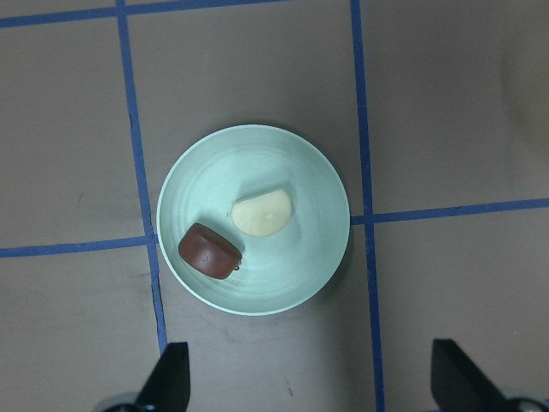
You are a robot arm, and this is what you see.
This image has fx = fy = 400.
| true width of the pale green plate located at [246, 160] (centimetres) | 20.0 |
